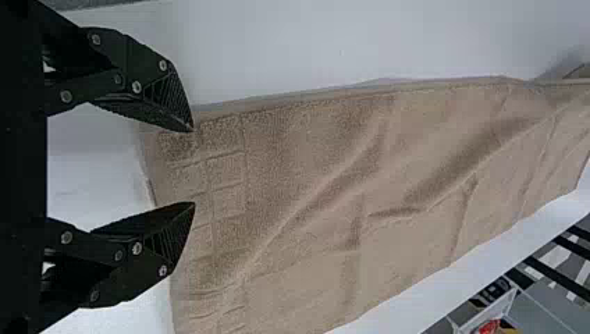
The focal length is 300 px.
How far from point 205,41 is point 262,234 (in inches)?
6.66

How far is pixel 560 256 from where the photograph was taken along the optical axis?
394.3 centimetres

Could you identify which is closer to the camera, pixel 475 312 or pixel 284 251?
pixel 284 251

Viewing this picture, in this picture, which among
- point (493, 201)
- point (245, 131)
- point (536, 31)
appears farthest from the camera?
point (493, 201)

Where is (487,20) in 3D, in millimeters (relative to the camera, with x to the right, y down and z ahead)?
(200, -155, 318)

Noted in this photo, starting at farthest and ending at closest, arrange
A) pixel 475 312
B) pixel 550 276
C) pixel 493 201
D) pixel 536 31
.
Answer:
pixel 475 312
pixel 550 276
pixel 493 201
pixel 536 31

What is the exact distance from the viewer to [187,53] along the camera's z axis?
0.197 m

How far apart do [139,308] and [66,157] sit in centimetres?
14.3

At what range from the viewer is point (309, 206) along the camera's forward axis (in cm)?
30.0

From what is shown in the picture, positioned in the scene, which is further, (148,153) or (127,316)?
(127,316)

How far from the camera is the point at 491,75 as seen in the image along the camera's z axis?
1.177 ft

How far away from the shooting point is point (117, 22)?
0.173 m

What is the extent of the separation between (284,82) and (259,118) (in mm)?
35

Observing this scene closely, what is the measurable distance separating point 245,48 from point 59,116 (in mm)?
124

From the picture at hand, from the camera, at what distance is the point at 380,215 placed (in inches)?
14.08

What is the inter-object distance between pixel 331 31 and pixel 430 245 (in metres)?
0.342

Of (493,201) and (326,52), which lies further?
(493,201)

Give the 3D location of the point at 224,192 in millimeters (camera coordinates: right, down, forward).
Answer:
(-62, 22, 249)

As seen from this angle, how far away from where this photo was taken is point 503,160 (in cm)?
44.1

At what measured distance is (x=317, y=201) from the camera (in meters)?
0.302

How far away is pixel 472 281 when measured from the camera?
0.594 metres

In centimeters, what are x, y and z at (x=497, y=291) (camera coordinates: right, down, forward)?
(152.0, 96.7, 229.8)

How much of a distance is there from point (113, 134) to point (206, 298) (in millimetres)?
168
